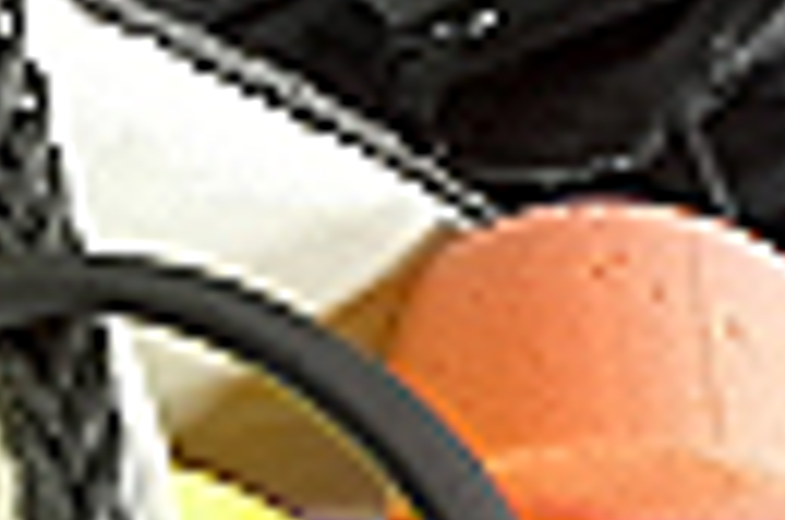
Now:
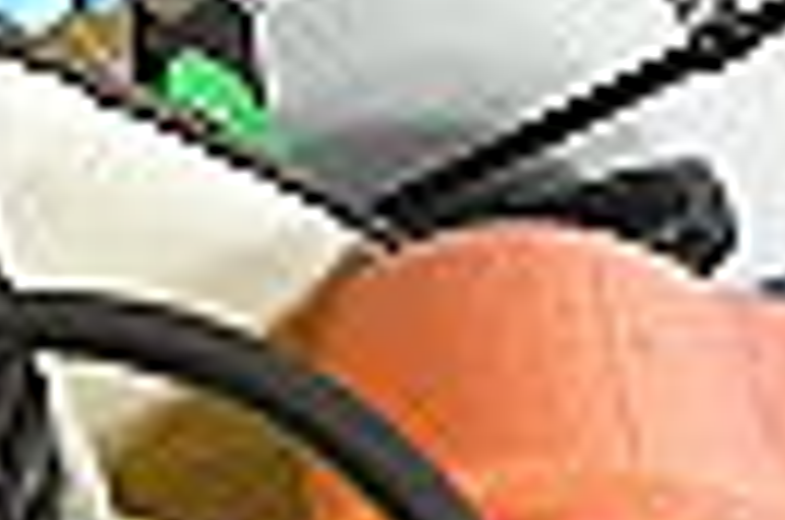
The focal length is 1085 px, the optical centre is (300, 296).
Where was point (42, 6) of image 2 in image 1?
out of view
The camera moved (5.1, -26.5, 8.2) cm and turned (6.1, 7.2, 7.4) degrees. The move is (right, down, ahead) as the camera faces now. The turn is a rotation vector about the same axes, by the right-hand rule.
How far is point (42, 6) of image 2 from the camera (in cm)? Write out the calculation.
In image 1: out of view, so can't triangulate
Estimated depth ≈ 67.5 cm
